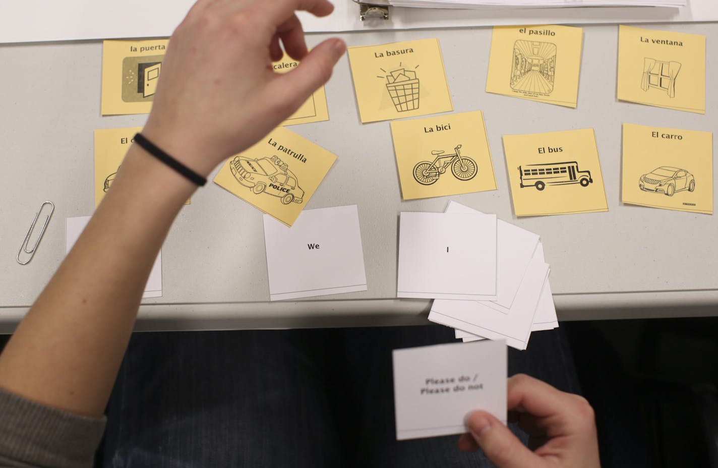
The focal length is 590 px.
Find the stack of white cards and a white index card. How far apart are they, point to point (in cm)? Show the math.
Stack of white cards: at (476, 273), depth ~ 44.3 cm
White index card: at (448, 387), depth ~ 34.8 cm
Offset across the image ~ 7.0 cm
Depth offset = 44.3 - 34.8 = 9.5 cm
Straight-line distance = sqrt(offset across the image**2 + depth offset**2) = sqrt(7.0**2 + 9.5**2) = 11.8 cm
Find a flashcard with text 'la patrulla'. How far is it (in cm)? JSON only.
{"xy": [277, 174], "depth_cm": 46.6}
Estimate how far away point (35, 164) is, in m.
0.47
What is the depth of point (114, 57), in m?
0.50
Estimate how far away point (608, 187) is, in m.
0.46
